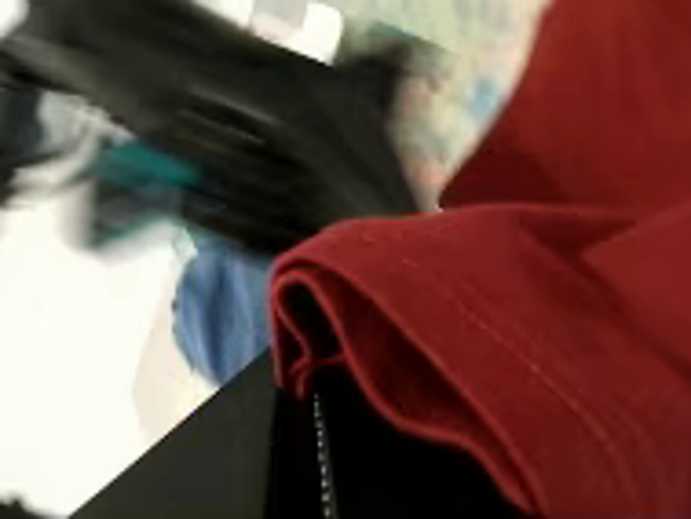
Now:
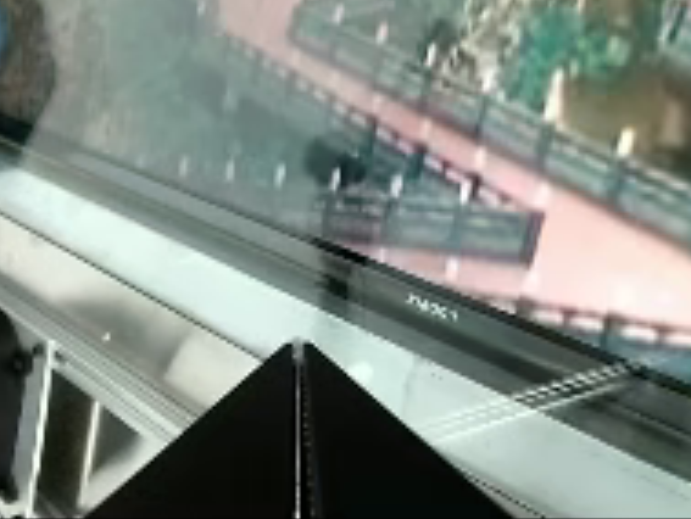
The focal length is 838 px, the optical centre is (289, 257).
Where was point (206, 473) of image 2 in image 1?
on the gripper
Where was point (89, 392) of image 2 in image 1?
out of view
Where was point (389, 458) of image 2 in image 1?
on the gripper
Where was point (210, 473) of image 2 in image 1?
on the gripper
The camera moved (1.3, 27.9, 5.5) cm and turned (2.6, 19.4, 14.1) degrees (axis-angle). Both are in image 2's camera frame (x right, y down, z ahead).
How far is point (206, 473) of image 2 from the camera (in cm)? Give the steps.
Match in image 1: it moves with the camera, so can't triangulate
Estimated depth: about 13.3 cm
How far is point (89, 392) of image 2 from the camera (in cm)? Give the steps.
Match in image 1: out of view, so can't triangulate
Estimated depth: about 58.2 cm
